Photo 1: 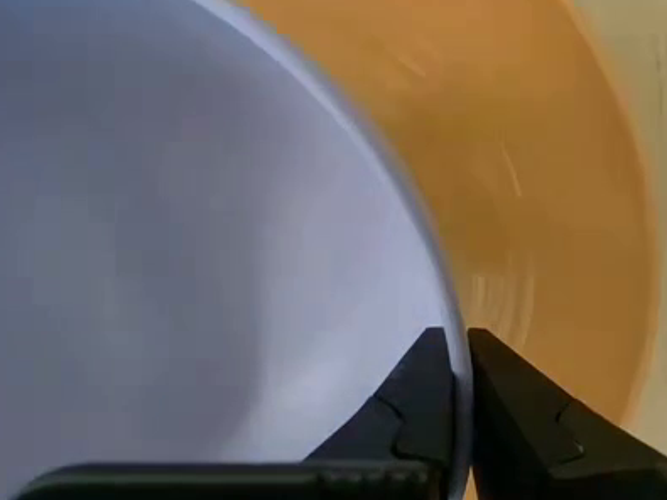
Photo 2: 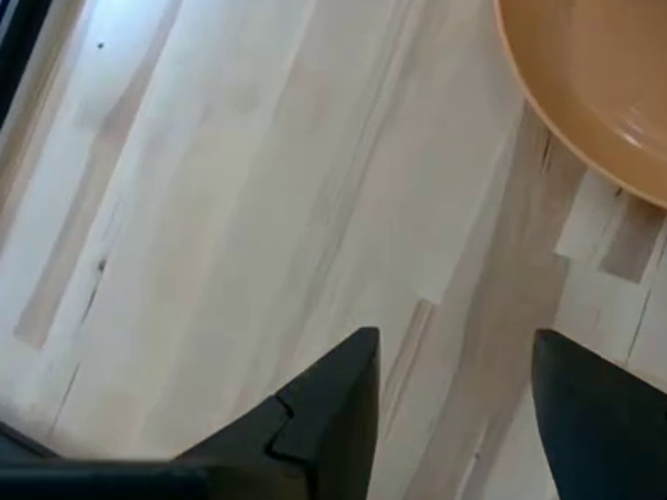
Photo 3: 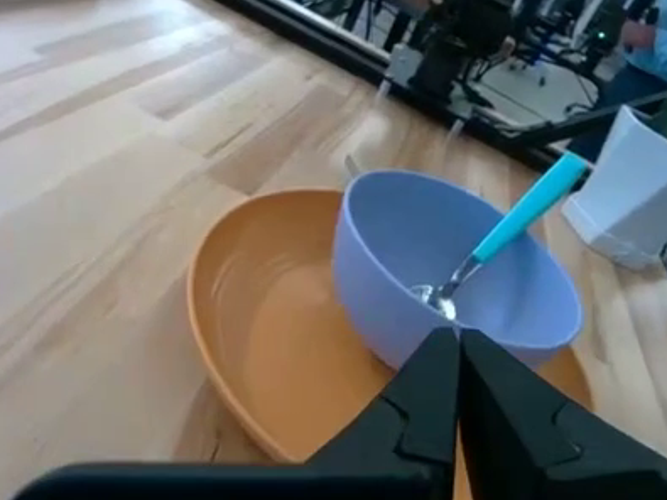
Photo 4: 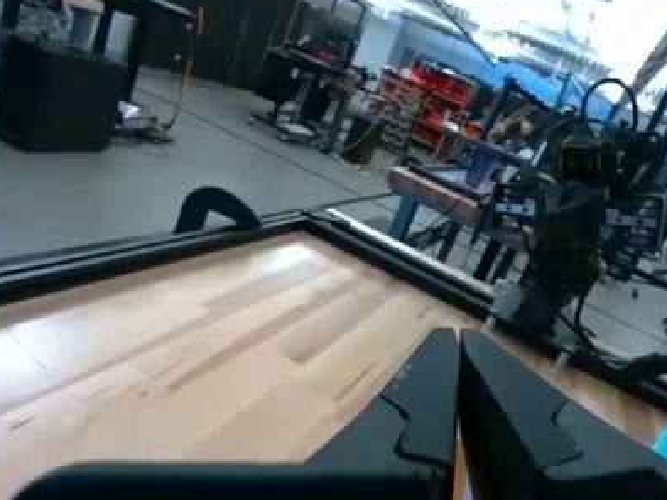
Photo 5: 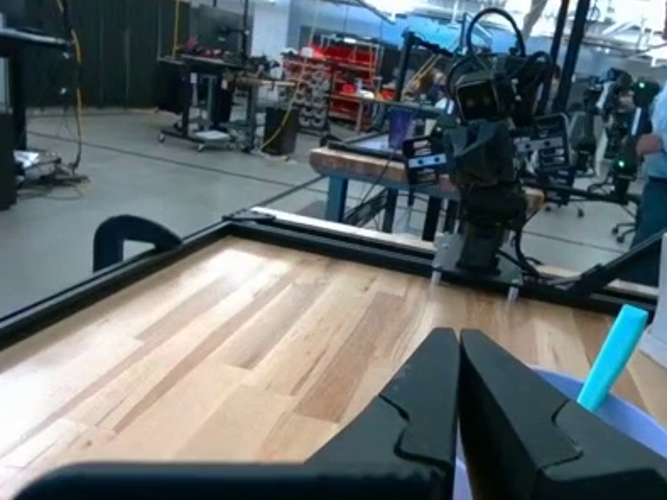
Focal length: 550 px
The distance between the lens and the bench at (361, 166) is 175.5 cm.
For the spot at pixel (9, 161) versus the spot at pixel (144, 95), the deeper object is the spot at pixel (144, 95).
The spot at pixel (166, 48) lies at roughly 531.6 cm from the camera.
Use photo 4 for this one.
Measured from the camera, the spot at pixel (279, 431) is 37.4 cm away.
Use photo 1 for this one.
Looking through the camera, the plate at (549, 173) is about 15.8 cm away.
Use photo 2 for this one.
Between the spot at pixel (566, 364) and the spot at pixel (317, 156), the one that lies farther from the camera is the spot at pixel (317, 156).
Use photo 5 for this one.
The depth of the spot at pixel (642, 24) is 369.8 cm.
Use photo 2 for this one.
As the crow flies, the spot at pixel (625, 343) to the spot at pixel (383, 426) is 13.0 cm.
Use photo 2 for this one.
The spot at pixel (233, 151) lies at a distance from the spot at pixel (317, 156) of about 5.1 cm.
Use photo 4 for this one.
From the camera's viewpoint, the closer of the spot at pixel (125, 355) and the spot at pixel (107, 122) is the spot at pixel (125, 355).
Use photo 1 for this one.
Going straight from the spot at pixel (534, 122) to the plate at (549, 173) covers 1.6 cm.
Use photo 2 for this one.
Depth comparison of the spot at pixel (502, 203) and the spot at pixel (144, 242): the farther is the spot at pixel (144, 242).
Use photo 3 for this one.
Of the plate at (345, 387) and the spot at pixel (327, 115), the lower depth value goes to the plate at (345, 387).
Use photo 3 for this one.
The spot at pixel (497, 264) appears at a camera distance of 35.1 cm.
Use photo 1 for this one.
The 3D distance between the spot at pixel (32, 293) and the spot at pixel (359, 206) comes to 7.7 cm.
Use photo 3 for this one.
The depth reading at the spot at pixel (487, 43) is 64.1 cm.
